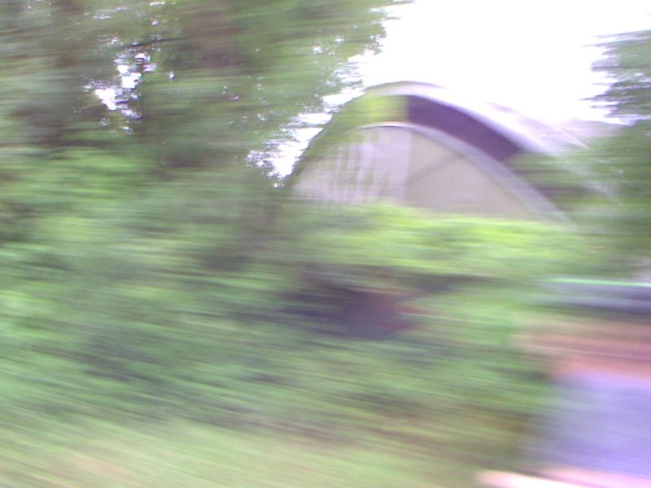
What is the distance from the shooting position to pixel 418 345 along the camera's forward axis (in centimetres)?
669

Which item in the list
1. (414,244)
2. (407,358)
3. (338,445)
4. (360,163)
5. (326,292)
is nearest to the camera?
(338,445)

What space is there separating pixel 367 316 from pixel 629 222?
3.04m

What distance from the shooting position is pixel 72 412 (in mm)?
5086

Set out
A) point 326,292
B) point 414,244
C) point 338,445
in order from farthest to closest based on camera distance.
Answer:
point 414,244, point 326,292, point 338,445

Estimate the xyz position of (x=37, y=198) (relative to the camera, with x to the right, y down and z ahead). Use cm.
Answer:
(-286, -44, 693)

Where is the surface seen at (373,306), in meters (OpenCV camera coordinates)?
(0.46, 0.60, 6.95)

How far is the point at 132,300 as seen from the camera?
18.9 ft

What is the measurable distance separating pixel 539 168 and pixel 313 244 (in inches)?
78.7

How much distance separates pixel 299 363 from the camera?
6.03 meters

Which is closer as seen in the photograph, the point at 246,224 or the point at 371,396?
the point at 371,396

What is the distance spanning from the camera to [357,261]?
25.6ft

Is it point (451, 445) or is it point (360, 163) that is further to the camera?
point (360, 163)

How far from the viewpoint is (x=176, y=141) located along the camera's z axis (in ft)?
28.7

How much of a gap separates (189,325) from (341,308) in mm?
1710

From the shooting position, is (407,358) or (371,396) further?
(407,358)

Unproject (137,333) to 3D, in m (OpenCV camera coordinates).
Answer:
(-1.47, 0.67, 5.43)

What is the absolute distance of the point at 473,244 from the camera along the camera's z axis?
9496mm

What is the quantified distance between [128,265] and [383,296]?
2.41 meters

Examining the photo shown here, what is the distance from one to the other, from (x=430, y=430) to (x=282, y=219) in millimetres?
3298

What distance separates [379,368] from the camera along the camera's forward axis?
595 cm

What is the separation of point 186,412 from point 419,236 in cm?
517

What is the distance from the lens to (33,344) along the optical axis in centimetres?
547
